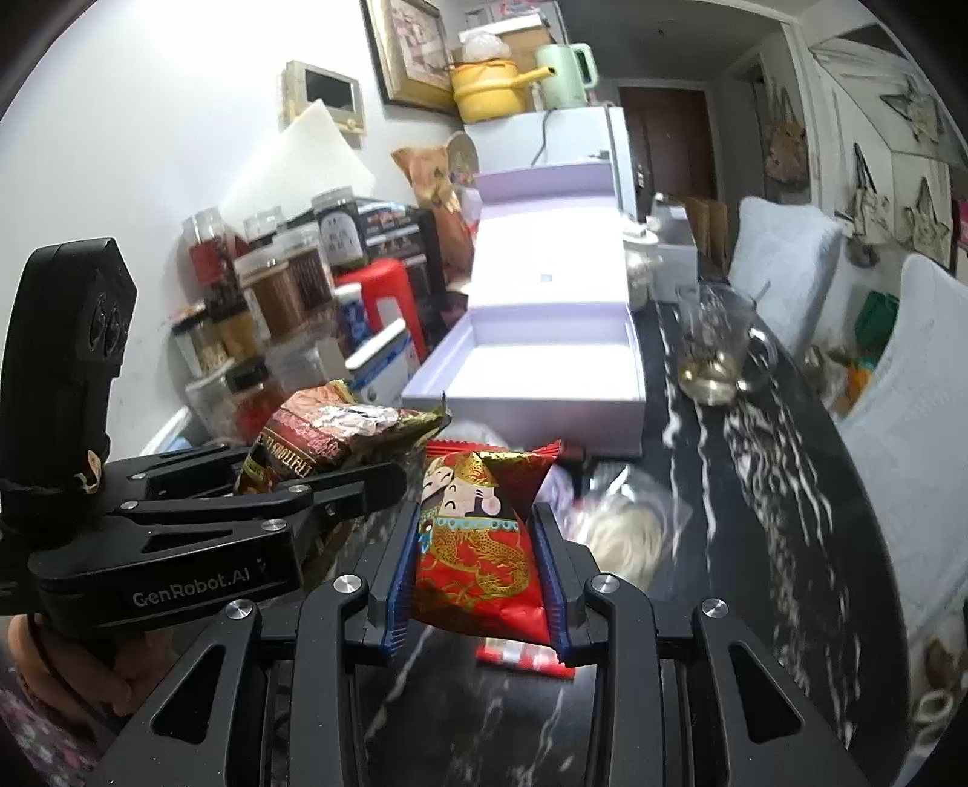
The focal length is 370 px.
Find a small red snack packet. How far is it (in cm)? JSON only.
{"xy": [478, 583], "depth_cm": 8.6}
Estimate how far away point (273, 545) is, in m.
0.08
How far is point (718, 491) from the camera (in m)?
0.25
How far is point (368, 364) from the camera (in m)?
0.38
